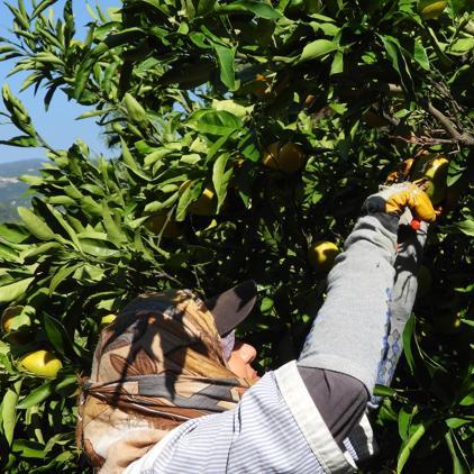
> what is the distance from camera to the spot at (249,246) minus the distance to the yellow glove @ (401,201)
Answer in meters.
The gap is 0.42 metres.
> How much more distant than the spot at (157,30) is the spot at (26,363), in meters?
Estimated 0.39 metres.
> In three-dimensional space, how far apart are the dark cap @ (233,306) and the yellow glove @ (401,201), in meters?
Roughly 0.33 metres.
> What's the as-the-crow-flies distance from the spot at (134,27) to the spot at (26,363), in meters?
roughly 0.72 metres
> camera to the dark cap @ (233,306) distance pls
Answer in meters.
It's about 1.77 metres away.
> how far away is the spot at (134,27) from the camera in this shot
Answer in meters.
The spot at (134,27) sits about 1.59 metres away.
